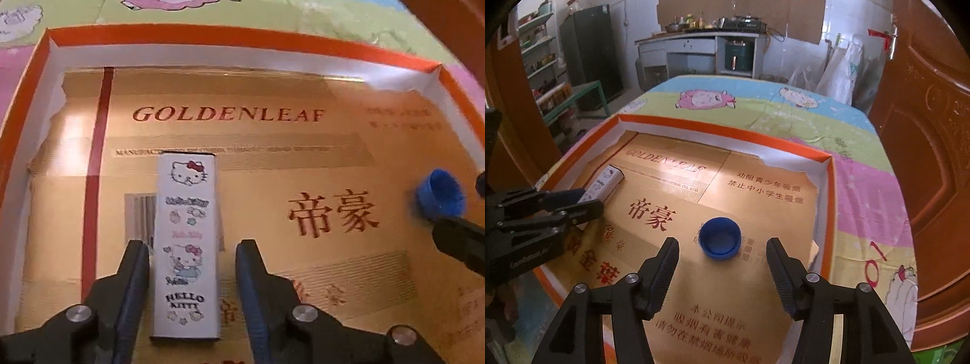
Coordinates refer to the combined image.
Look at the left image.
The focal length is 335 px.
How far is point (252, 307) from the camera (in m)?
0.087
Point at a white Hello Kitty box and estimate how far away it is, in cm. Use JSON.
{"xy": [188, 245], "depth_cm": 12.1}
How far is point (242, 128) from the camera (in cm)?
17.9
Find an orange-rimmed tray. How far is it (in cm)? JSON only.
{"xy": [241, 39], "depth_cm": 19.5}
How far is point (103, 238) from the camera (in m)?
0.132
